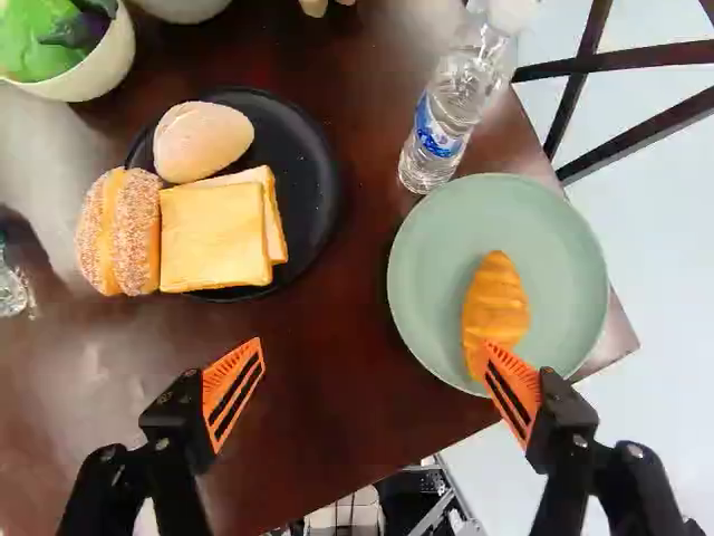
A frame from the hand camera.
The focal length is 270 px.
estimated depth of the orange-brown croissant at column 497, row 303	10.8 in.
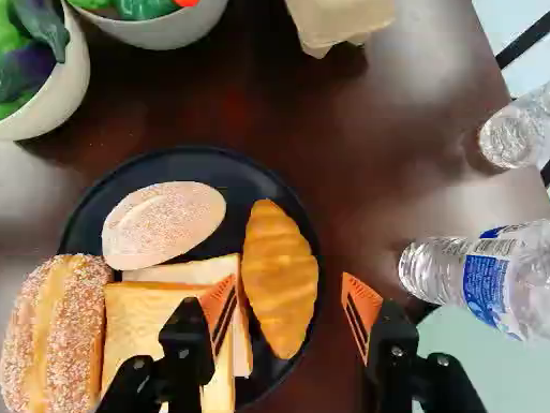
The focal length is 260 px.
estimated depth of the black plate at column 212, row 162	10.4 in.
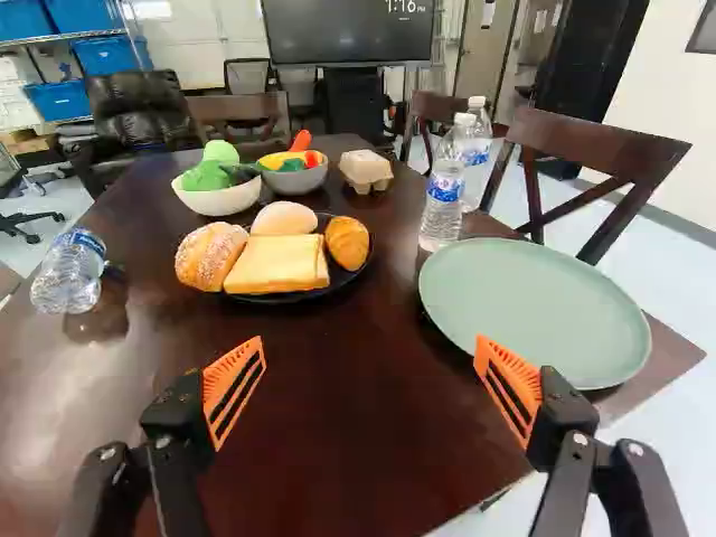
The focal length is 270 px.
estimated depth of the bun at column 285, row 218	16.9 in.
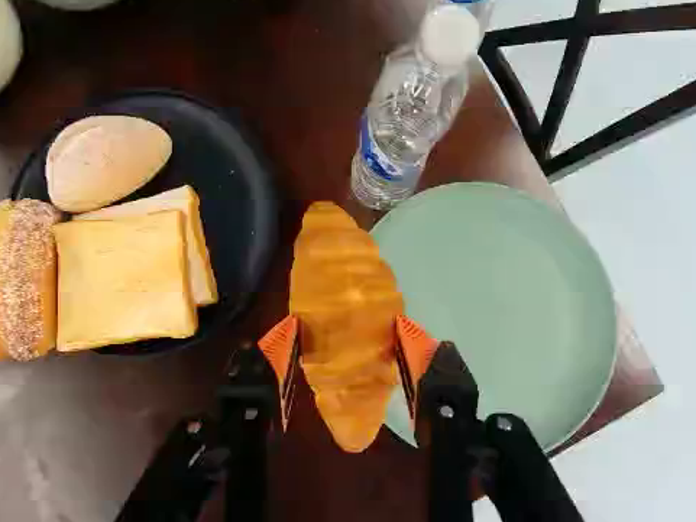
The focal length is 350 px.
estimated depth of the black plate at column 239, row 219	13.2 in.
